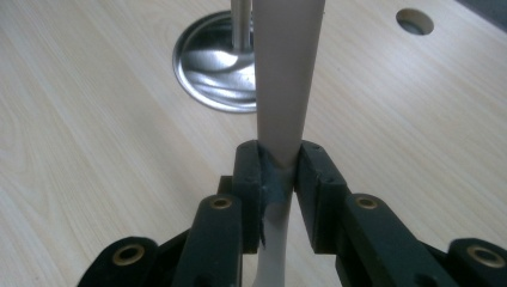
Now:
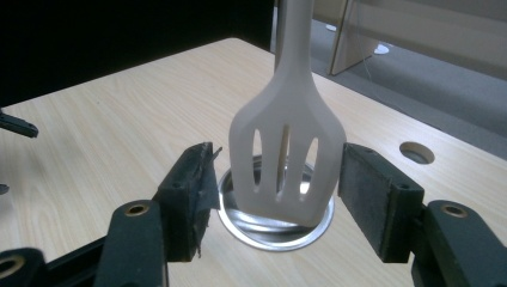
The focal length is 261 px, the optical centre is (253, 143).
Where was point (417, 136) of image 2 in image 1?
[420, 2]
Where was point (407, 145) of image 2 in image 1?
[405, 13]
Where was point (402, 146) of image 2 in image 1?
[399, 14]
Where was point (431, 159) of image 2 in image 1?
[428, 30]
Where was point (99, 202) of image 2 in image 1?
[35, 53]
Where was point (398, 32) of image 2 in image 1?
out of view
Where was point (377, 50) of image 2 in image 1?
out of view
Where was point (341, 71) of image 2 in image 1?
out of view
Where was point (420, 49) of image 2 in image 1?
out of view
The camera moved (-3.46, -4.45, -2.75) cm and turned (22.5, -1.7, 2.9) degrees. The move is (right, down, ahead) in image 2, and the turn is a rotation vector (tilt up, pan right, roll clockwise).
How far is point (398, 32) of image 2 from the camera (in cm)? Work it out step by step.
Same point in image 1: out of view, so can't triangulate
Estimated depth: about 152.9 cm
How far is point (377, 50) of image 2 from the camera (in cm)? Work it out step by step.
Same point in image 1: out of view, so can't triangulate
Estimated depth: about 234.8 cm
